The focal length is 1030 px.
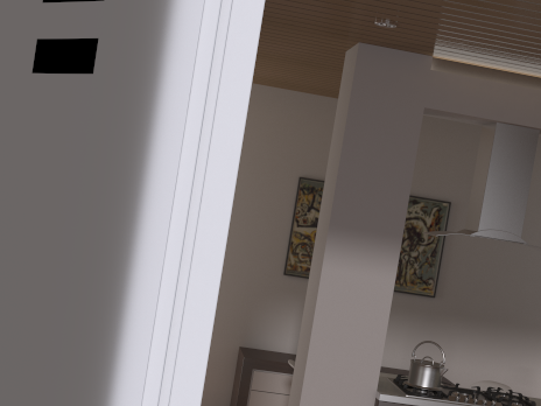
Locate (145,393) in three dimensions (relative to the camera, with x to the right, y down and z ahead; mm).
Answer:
(-231, 351, 1902)

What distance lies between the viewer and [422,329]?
334 inches

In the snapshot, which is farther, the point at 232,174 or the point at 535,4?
the point at 535,4

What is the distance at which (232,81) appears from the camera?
76.0 inches

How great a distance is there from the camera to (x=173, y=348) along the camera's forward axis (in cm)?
192

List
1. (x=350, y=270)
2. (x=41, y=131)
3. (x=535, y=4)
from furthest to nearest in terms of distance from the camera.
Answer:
(x=350, y=270) > (x=535, y=4) > (x=41, y=131)

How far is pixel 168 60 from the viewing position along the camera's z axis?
189 centimetres

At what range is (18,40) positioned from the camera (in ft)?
6.11

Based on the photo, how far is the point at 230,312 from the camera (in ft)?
27.3

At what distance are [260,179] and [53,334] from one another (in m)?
6.47

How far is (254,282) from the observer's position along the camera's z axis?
328 inches

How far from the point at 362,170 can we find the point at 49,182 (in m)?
3.66

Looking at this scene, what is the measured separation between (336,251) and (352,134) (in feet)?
2.02

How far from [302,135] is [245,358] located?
186 centimetres

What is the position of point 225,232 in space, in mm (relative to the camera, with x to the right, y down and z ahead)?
(-83, 56, 1935)

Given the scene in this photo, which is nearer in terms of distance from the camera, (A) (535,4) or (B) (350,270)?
(A) (535,4)

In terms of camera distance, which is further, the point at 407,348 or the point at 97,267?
the point at 407,348

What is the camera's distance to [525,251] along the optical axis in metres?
8.56

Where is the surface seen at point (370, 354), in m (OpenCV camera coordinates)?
(0.53, 0.80, 5.45)

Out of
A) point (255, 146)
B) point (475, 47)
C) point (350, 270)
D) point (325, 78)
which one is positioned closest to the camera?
point (475, 47)

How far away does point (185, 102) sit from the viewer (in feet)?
6.21

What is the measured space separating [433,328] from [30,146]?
6.95 metres

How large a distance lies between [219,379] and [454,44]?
4195 mm
